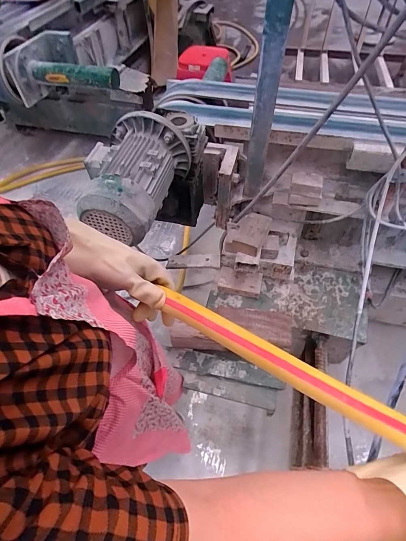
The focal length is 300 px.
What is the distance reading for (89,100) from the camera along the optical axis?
1886mm

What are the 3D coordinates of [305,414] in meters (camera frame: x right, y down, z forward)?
(0.354, 0.498, 1.037)

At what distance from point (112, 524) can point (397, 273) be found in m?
1.268

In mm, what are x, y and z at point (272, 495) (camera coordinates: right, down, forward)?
(61, 198, 265)

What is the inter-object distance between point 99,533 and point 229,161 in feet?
2.973

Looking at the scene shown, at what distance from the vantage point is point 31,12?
1554 mm

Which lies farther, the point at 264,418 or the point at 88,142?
the point at 88,142

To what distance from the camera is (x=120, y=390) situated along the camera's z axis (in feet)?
1.272

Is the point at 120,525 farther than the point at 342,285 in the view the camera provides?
No

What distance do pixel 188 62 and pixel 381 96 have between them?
4.377ft

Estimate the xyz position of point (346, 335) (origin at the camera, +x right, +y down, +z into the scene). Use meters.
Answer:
(0.459, 0.208, 0.960)

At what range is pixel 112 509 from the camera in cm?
18.1

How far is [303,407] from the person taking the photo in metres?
1.066

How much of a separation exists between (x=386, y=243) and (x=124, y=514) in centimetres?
115.5

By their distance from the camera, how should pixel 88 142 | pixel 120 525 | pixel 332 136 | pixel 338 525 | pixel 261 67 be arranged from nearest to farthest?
pixel 120 525 → pixel 338 525 → pixel 261 67 → pixel 332 136 → pixel 88 142

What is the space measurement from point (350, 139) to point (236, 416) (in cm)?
106.3

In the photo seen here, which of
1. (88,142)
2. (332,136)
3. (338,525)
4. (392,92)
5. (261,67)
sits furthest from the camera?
(88,142)

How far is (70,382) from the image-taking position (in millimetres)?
237

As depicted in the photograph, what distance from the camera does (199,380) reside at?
762 millimetres

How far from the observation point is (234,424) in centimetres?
117.7

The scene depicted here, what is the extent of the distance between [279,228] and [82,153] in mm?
1661

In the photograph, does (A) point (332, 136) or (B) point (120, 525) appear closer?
(B) point (120, 525)

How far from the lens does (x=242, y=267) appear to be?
0.837 m
